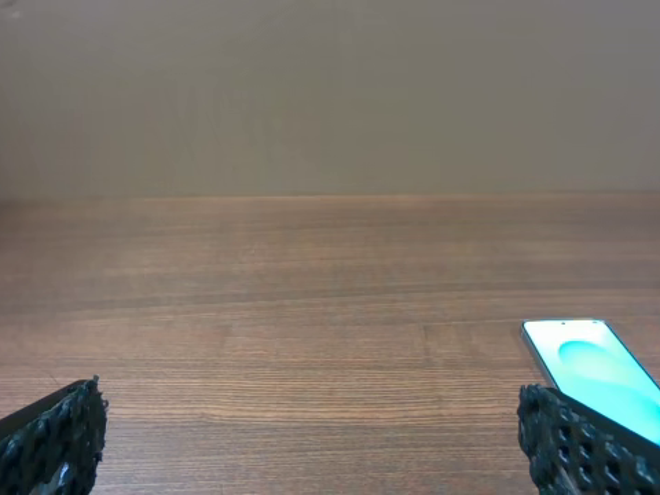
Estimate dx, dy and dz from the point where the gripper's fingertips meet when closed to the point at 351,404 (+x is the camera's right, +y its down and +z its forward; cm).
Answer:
(1.8, 7.6, 21.6)

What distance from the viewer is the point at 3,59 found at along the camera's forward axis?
0.541m

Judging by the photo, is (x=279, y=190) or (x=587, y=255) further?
(x=279, y=190)

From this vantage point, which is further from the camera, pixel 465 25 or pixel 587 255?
pixel 465 25

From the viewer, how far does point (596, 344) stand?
1.147ft

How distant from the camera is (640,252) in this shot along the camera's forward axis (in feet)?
1.589

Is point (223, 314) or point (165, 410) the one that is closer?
point (165, 410)

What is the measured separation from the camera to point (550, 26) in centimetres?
52.5

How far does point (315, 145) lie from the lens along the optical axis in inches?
23.46

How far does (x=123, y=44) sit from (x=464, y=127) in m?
0.438

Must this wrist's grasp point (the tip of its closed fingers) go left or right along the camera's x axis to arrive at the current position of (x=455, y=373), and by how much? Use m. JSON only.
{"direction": "right", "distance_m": 0.097}

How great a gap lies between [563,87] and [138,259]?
0.552 meters

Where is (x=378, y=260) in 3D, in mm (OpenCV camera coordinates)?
(52, 14, 478)

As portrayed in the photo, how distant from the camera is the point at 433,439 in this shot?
0.287m

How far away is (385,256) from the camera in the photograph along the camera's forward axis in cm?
48.6

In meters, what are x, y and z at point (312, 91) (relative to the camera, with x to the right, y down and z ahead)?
(-0.022, -0.197, 0.562)

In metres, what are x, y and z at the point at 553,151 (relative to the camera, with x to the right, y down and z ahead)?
(0.299, -0.128, 0.602)

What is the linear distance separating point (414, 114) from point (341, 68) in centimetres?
11.1

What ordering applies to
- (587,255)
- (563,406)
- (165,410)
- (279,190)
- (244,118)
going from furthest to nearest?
(279,190) > (244,118) > (587,255) > (165,410) > (563,406)

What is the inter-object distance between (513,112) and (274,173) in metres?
0.324

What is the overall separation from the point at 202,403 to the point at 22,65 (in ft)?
1.656

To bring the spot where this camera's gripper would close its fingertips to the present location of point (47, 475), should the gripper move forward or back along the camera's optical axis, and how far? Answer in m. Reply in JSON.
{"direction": "back", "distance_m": 0.018}

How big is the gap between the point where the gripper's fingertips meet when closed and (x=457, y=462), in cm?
21.8

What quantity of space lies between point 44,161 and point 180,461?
0.516 metres

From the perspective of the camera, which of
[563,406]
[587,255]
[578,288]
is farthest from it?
[587,255]

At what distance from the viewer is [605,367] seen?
1.077ft

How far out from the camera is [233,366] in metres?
0.344
